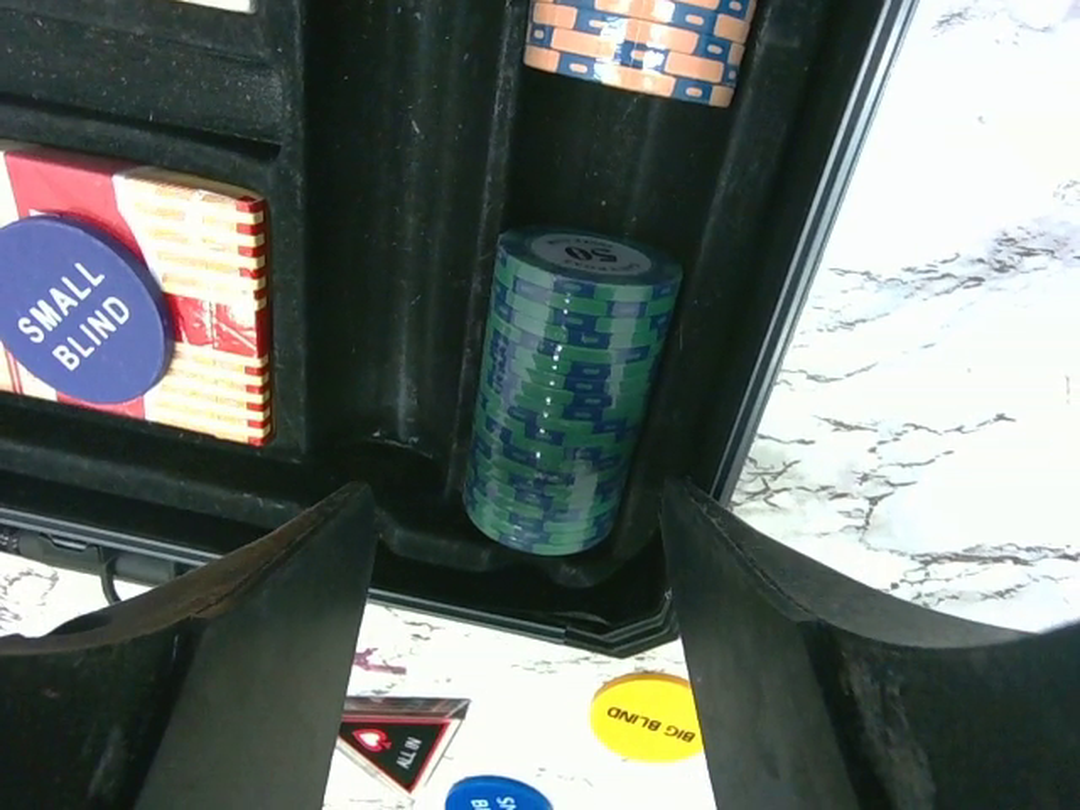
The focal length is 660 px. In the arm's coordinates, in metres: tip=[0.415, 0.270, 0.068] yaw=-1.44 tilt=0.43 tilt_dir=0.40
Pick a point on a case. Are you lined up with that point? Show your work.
Case: pixel (395, 134)
Where the gripper would land: (519, 494)
Offset right in the image ≈ -0.032 m
Offset up in the image ≈ 0.074 m
Image right, in the arm's axes = (cos(yaw), sin(yaw)) = (cos(-1.44), sin(-1.44)) = (0.130, -0.991)
Image up, in the arm's axes = (-sin(yaw), cos(yaw)) = (0.991, 0.130)
Move = offset right × image right + offset up × image up = -0.032 × (0.130, -0.991) + 0.074 × (0.991, 0.130) = (0.069, 0.041) m
Target = tip + move = (0.415, 0.270) + (0.069, 0.041) = (0.484, 0.311) m
Distance to move = √(0.069² + 0.041²) = 0.080 m
Lined up (within 0.02 m)? 0.080 ≥ 0.02, so no
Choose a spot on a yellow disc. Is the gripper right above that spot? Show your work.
Yellow disc: pixel (643, 716)
Where the gripper would land: (519, 494)
Offset right in the image ≈ 0.035 m
Offset up in the image ≈ -0.133 m
Image right, in the arm's axes = (cos(yaw), sin(yaw)) = (cos(-1.44), sin(-1.44)) = (0.130, -0.991)
Image up, in the arm's axes = (-sin(yaw), cos(yaw)) = (0.991, 0.130)
Move = offset right × image right + offset up × image up = 0.035 × (0.130, -0.991) + (-0.133) × (0.991, 0.130) = (-0.127, -0.052) m
Target = tip + move = (0.415, 0.270) + (-0.127, -0.052) = (0.288, 0.218) m
Distance to move = √((-0.127)² + (-0.052)²) = 0.137 m
Lined up (within 0.02 m)? 0.137 ≥ 0.02, so no
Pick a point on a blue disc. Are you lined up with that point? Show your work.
Blue disc: pixel (85, 321)
Where the gripper would land: (519, 494)
Offset right in the image ≈ -0.107 m
Offset up in the image ≈ 0.034 m
Image right, in the arm's axes = (cos(yaw), sin(yaw)) = (cos(-1.44), sin(-1.44)) = (0.130, -0.991)
Image up, in the arm's axes = (-sin(yaw), cos(yaw)) = (0.991, 0.130)
Move = offset right × image right + offset up × image up = -0.107 × (0.130, -0.991) + 0.034 × (0.991, 0.130) = (0.020, 0.110) m
Target = tip + move = (0.415, 0.270) + (0.020, 0.110) = (0.435, 0.380) m
Distance to move = √(0.020² + 0.110²) = 0.112 m
Lined up (within 0.02 m)? 0.112 ≥ 0.02, so no
